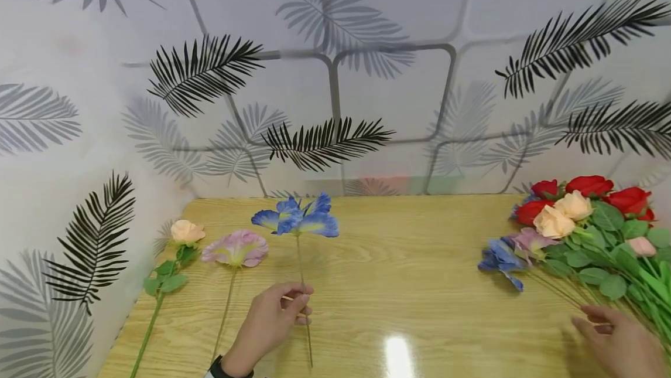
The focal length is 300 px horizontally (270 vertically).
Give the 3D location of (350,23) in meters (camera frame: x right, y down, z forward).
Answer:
(0.021, -0.265, 0.444)

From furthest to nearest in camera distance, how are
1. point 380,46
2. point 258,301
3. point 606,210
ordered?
point 606,210, point 380,46, point 258,301

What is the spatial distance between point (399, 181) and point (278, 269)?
1.138 ft

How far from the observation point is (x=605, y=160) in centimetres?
64.7

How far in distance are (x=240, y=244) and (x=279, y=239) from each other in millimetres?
99

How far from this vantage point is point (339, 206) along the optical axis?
0.746 meters

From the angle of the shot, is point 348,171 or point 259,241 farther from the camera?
point 348,171

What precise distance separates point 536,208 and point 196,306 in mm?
706

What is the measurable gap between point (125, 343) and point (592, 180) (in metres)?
0.941

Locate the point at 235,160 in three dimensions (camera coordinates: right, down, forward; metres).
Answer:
(-0.226, -0.071, 0.676)

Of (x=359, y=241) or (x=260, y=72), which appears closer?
(x=260, y=72)

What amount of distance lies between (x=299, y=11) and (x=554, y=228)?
575mm

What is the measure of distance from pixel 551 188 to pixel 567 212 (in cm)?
10.5

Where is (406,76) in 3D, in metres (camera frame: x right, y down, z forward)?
(0.116, -0.204, 0.501)

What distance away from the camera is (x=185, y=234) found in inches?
25.84

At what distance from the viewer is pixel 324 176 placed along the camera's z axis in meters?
0.694

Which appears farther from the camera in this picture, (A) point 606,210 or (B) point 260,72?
(A) point 606,210

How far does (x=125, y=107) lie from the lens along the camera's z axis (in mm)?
562

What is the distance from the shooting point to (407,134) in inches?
23.44

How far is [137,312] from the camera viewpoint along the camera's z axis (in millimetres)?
568

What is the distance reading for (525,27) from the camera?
1.479ft

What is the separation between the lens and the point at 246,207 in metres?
0.781

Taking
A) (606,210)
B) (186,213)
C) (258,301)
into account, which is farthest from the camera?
(186,213)
